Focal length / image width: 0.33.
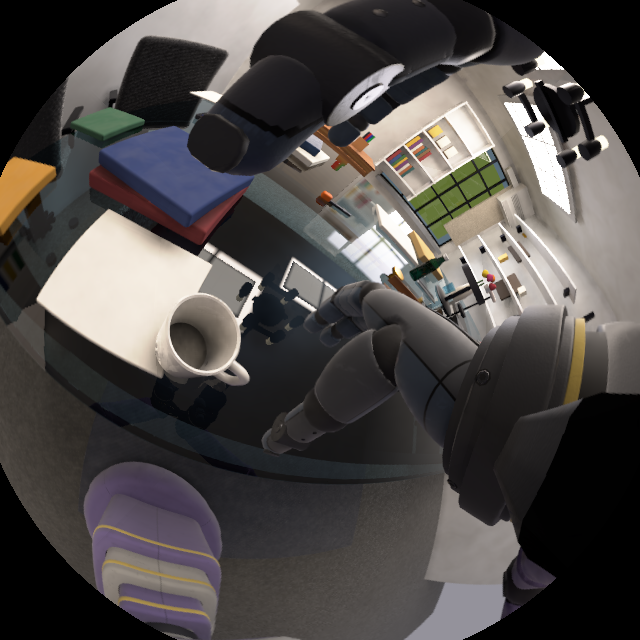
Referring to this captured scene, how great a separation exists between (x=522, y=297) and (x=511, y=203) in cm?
183.1

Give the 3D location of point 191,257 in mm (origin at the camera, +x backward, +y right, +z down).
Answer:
(-262, -189, -92)

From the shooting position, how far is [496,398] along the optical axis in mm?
28

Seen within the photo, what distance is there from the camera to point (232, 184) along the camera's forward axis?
29.1 centimetres

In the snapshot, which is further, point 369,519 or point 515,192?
point 515,192

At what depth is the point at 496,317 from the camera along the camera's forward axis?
2.443 metres

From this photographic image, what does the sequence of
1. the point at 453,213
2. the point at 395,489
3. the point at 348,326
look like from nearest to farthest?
the point at 348,326 → the point at 395,489 → the point at 453,213

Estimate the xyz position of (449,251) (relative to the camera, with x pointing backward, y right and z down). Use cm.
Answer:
(-377.3, 277.3, -146.7)

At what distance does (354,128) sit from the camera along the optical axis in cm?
8.0

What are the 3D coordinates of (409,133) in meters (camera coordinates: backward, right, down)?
(-2.183, 1.407, -2.932)

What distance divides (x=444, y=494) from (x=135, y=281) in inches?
131.97

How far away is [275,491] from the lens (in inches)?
31.58

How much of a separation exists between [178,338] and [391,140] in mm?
3823

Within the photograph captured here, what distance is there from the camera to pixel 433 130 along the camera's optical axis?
1.823m

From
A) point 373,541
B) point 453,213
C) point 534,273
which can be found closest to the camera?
point 373,541

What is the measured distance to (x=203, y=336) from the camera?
23.9cm

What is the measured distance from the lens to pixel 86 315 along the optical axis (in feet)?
0.449

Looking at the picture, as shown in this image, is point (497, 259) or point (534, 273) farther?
point (497, 259)

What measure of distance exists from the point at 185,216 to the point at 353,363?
290 millimetres

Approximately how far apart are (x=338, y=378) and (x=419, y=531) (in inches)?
108.94

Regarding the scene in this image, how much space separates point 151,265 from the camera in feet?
0.708

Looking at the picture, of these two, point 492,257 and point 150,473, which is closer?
point 150,473

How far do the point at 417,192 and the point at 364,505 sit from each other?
3962 mm
